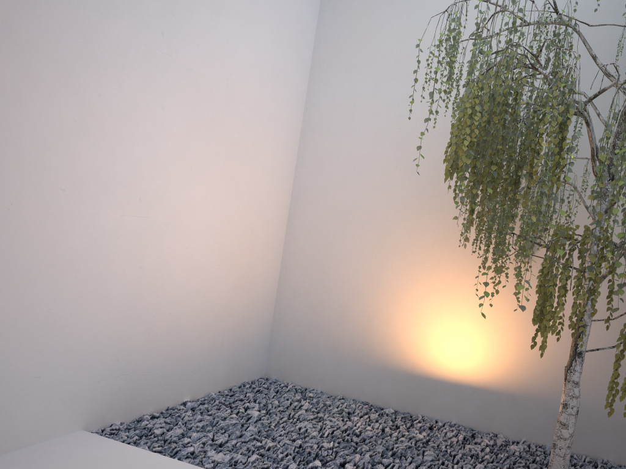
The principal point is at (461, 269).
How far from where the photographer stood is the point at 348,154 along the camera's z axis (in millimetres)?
3873

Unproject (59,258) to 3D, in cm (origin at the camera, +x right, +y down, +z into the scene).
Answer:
(-185, -5, 239)

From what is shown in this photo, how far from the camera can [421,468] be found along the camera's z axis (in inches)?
111

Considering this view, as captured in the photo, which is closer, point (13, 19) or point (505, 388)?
point (13, 19)

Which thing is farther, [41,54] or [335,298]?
[335,298]

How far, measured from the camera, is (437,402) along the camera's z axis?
368cm

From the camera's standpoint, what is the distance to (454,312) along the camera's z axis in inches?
143

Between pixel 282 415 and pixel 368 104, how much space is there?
2.28 meters

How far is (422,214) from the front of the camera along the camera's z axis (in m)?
3.71

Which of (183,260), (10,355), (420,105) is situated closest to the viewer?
(10,355)

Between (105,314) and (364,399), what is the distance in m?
1.80

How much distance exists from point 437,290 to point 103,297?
1.97m

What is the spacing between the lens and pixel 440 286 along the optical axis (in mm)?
3672

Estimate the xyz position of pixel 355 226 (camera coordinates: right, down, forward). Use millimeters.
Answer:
(-773, -323, 3857)

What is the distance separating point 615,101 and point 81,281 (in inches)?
125

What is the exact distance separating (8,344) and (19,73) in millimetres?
1150

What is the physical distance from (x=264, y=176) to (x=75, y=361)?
1659mm

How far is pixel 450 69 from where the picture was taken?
2612mm

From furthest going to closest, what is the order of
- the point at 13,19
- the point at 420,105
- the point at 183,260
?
the point at 420,105
the point at 183,260
the point at 13,19

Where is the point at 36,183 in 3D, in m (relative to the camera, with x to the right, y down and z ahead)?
(-1.85, -0.37, 2.24)

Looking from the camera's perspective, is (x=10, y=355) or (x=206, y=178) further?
(x=206, y=178)

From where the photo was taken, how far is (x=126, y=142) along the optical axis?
2613 mm

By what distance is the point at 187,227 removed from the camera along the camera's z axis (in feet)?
10.1
